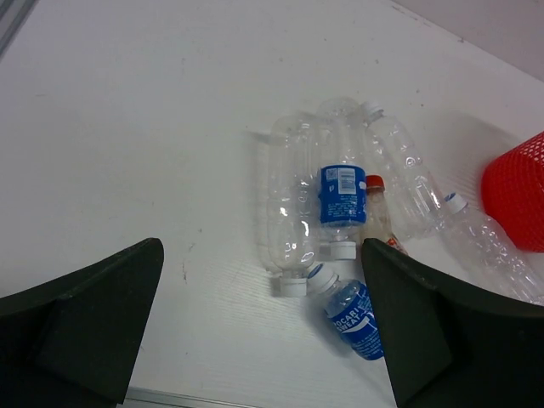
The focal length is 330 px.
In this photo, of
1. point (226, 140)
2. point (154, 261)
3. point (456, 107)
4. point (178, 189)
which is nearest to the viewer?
point (154, 261)

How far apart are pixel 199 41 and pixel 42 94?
0.664 feet

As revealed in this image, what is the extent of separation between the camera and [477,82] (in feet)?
2.013

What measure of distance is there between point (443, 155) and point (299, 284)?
34.1cm

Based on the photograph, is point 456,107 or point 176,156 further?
point 456,107

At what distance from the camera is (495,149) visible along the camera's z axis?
58.2cm

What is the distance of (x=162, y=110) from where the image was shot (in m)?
0.405

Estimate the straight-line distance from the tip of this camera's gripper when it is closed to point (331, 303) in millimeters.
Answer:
247

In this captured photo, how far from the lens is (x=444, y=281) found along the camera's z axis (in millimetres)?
92

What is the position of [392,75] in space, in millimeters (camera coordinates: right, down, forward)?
(196, -221, 547)

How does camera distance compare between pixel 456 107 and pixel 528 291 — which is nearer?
pixel 528 291

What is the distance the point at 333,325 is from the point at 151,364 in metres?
0.208

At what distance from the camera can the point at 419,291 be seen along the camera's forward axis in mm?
91

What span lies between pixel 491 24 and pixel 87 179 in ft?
2.392

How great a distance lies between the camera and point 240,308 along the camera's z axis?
1.227ft

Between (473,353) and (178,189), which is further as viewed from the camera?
(178,189)

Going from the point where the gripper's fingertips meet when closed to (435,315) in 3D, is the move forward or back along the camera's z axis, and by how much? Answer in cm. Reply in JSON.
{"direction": "back", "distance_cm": 6.8}

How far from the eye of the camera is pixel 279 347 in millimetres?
376

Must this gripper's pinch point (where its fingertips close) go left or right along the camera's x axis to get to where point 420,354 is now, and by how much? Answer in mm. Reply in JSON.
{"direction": "right", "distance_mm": 46}

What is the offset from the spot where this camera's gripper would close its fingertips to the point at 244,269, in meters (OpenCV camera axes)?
(-0.029, 0.055, 0.237)

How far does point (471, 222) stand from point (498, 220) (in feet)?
0.182

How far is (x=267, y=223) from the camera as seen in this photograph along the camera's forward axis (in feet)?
1.348

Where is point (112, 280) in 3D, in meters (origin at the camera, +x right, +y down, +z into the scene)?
(-0.052, 0.023, 0.105)

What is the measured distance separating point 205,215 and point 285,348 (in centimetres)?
17.8

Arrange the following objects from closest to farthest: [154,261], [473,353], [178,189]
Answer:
[473,353], [154,261], [178,189]

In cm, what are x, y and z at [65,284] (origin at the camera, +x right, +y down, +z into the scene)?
(-5.8, 2.1, 9.2)

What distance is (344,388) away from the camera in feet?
1.272
